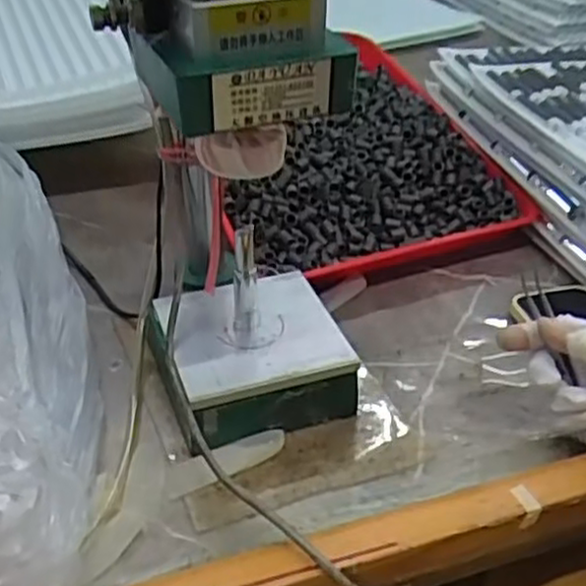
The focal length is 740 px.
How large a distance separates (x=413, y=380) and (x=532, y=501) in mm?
144

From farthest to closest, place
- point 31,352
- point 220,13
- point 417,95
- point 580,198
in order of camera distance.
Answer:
point 417,95 > point 580,198 > point 31,352 > point 220,13

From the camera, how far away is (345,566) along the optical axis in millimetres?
410

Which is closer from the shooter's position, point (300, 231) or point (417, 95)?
point (300, 231)

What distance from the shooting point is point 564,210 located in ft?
2.227

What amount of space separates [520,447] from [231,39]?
12.87 inches

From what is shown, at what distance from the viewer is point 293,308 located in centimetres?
55.6

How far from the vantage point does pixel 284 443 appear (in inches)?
19.82

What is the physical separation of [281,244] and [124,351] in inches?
6.56

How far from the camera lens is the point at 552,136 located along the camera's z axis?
68.4cm

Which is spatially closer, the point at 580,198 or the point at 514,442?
the point at 514,442

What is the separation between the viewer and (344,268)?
627 mm

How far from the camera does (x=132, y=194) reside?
78.7 cm

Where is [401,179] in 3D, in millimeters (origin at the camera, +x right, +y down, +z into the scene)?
(105, -110, 734)

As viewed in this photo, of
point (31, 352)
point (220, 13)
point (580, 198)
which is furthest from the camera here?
point (580, 198)

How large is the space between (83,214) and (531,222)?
0.440 m

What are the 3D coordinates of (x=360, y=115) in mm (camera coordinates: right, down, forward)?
(71, -186, 793)

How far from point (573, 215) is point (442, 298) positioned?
0.143 m

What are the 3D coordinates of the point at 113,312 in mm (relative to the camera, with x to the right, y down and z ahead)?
(-153, 17, 631)

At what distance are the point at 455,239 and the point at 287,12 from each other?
1.111 ft

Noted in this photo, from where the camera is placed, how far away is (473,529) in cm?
43.3

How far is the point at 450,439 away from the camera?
0.516m

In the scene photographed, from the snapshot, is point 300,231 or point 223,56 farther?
point 300,231
